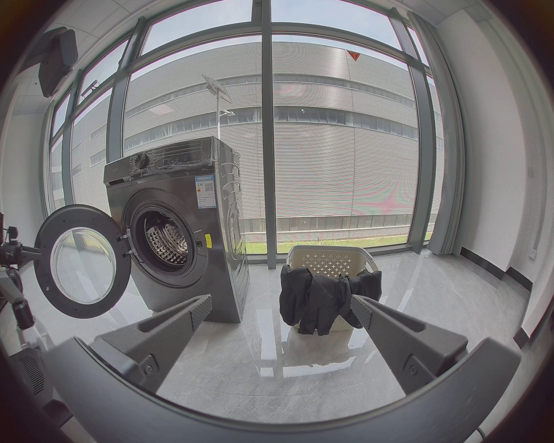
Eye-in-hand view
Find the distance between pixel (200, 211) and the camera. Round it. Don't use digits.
Forty-eight centimetres
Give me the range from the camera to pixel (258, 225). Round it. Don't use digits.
One hundred nineteen centimetres
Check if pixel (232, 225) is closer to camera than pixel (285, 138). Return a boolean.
True
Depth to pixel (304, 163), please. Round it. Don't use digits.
One hundred seven centimetres
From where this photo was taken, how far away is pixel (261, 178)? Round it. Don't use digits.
One hundred eight centimetres
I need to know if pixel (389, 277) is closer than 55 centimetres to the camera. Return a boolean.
False
